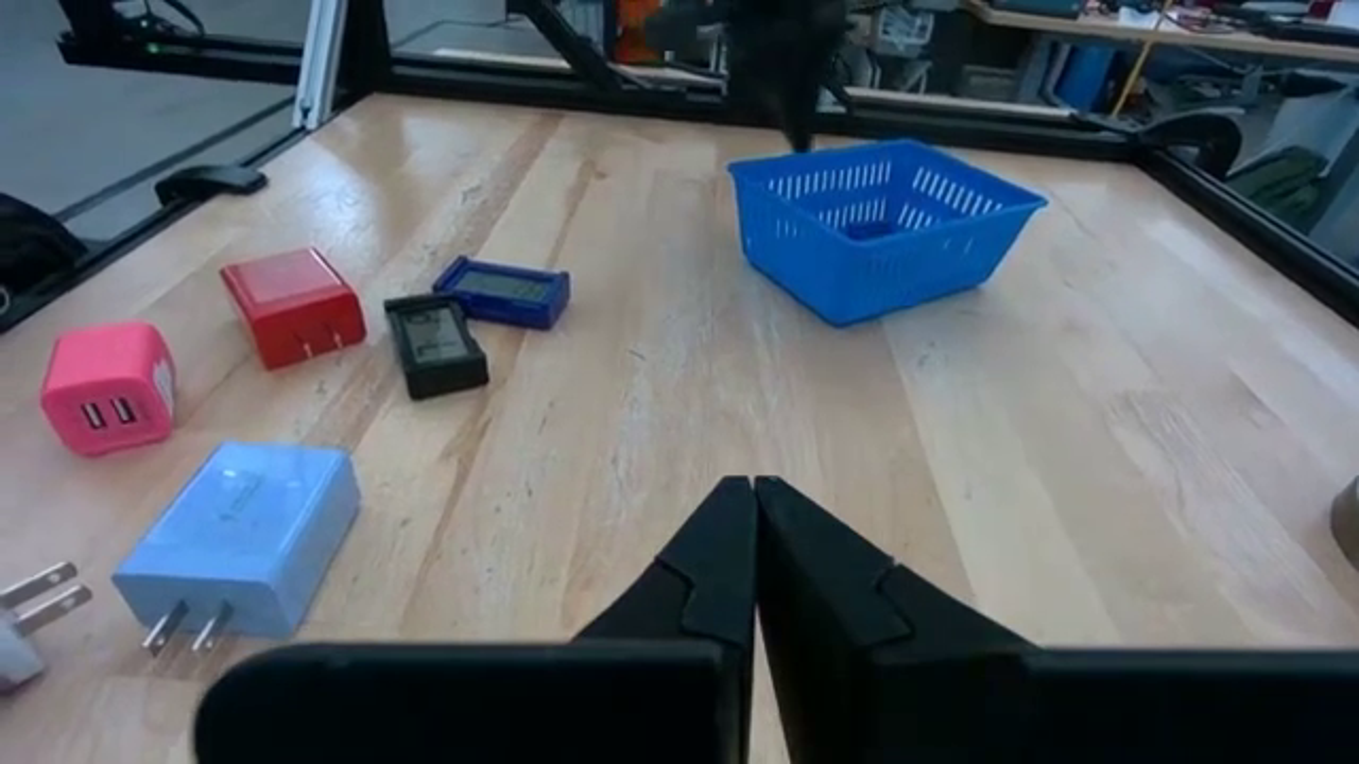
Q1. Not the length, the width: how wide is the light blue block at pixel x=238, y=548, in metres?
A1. About 0.047 metres.

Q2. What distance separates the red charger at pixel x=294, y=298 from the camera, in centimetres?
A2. Close to 30.3 centimetres.

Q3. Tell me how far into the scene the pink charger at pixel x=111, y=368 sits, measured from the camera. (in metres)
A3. 0.246 metres.

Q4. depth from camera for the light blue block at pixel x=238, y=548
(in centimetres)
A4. About 19.5 centimetres.

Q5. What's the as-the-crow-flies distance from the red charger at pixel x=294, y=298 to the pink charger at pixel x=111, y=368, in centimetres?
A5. 7.4 centimetres

